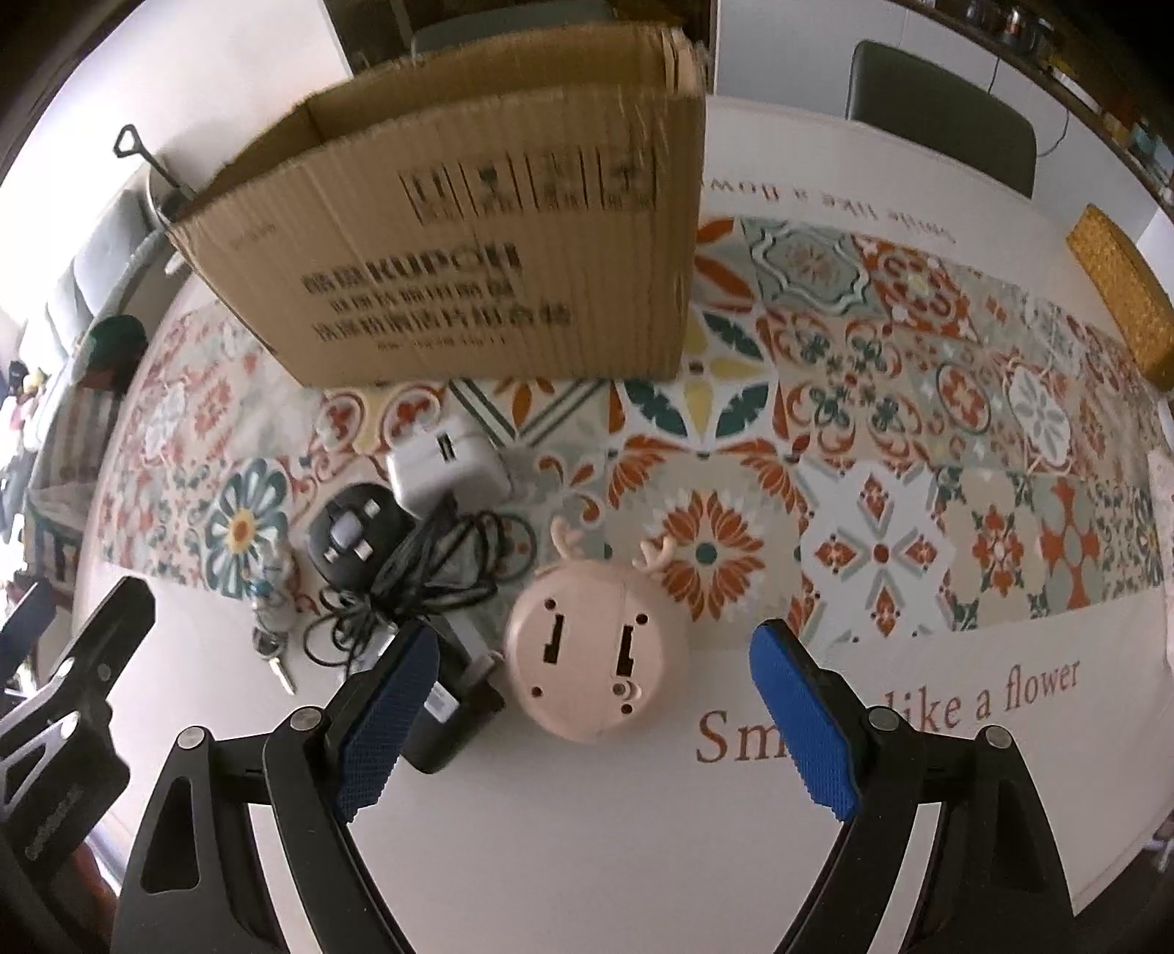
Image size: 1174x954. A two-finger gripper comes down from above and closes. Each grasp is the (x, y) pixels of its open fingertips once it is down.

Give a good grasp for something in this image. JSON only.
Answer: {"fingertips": [[598, 545], [599, 757]]}

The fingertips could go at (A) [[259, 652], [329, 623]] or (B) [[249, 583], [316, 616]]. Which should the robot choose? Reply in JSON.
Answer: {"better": "B", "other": "slips"}

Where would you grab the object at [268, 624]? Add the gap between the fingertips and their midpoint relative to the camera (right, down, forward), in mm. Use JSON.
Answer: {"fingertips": [[249, 591], [321, 609]], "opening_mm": 61, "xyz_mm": [-169, 51, 200]}

